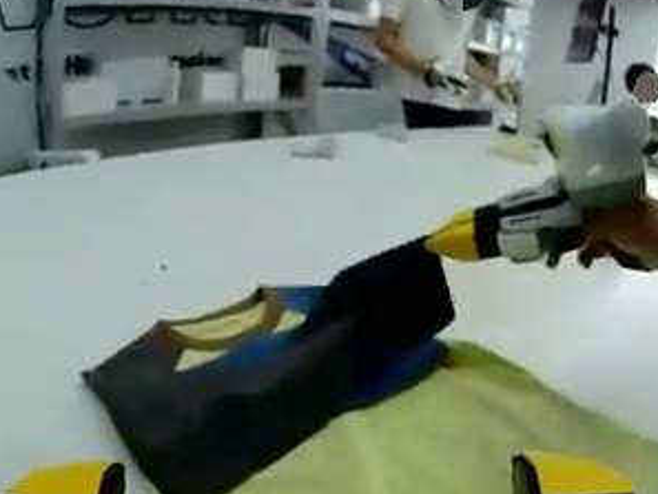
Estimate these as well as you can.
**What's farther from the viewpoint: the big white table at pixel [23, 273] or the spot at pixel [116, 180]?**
Comparing the big white table at pixel [23, 273] with the spot at pixel [116, 180], the object at greater depth is the spot at pixel [116, 180].

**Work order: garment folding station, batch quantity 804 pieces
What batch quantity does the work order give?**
The work order gives a batch quantity of 804 pieces.

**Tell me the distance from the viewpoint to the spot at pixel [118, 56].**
The camera depth at the spot at pixel [118, 56] is 238.8 centimetres.

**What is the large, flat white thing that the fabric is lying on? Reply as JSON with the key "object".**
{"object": "table"}

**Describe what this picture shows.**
A gripper with a yellow tip holds part of a dark and yellow-green garment on a white table, with shelves and a person in the background.

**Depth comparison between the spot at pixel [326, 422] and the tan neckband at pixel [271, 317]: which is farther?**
Out of the spot at pixel [326, 422] and the tan neckband at pixel [271, 317], the one further from the camera is the tan neckband at pixel [271, 317].

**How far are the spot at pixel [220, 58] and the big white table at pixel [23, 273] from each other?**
A straight line from the spot at pixel [220, 58] to the big white table at pixel [23, 273] would be 272.3 centimetres long.

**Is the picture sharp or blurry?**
The picture is rather blurry, with little fine detail.

